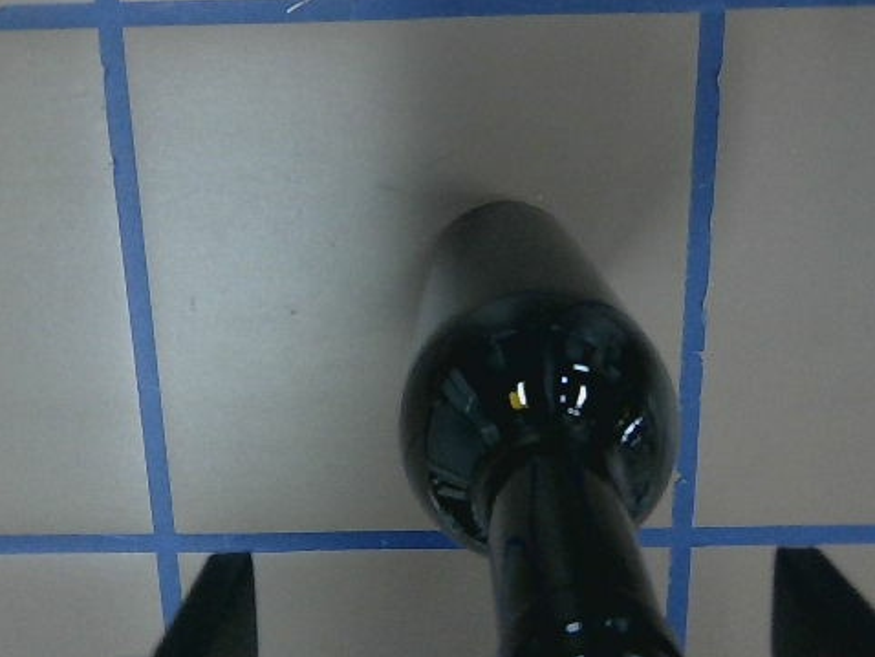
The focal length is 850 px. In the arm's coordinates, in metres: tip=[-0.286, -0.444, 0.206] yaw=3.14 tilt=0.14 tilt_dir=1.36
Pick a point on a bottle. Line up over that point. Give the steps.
Bottle: at (537, 407)
Spot straight below the gripper: (508, 568)
Error right in the picture ≈ 0.008 m
Error up in the picture ≈ 0.016 m
Picture right, in the arm's axes = (cos(yaw), sin(yaw)) = (cos(3.14), sin(3.14)) = (-1.000, 0.002)
Picture up, in the arm's axes = (-sin(yaw), cos(yaw)) = (-0.002, -1.000)
Move = error right × picture right + error up × picture up = 0.008 × (-1.000, 0.002) + 0.016 × (-0.002, -1.000) = (-0.008, -0.016) m
Goal = tip + move = (-0.286, -0.444) + (-0.008, -0.016) = (-0.294, -0.460) m
Length of the move = √((-0.008)² + (-0.016)²) = 0.018 m
Lined up before the move (within 0.02 m)? 0.018 < 0.02, so yes
